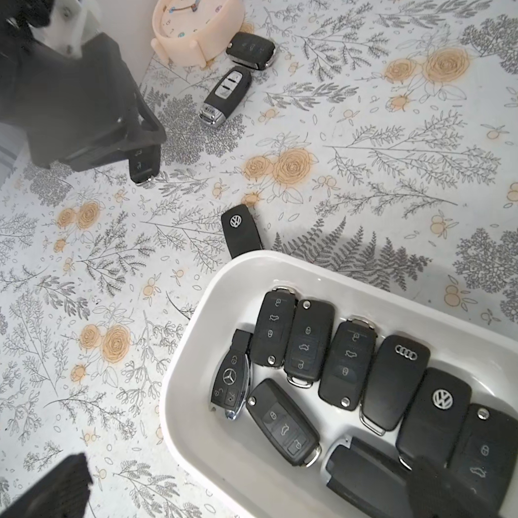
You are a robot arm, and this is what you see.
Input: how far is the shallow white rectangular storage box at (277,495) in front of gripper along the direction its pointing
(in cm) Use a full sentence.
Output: The along-axis distance from the fingertips to the shallow white rectangular storage box at (277,495) works out to 9.9 centimeters.
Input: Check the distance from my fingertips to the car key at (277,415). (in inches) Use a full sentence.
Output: Right now, the car key at (277,415) is 7.2 inches from the gripper tips.
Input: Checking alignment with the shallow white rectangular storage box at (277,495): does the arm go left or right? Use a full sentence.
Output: Relative to the gripper, the shallow white rectangular storage box at (277,495) is on the right.
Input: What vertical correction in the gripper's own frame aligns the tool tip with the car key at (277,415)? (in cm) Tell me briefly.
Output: It's 12.1 centimeters down.
